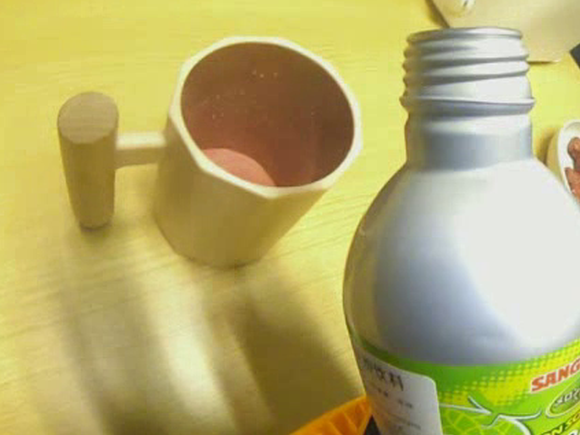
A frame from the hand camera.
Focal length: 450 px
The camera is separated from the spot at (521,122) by 7.8 centimeters.
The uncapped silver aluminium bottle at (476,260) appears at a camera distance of 7.3 centimeters.
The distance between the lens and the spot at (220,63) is 20.7 centimeters.
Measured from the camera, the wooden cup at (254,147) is 28.8 centimeters away.
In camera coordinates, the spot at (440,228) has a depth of 7.8 centimeters.
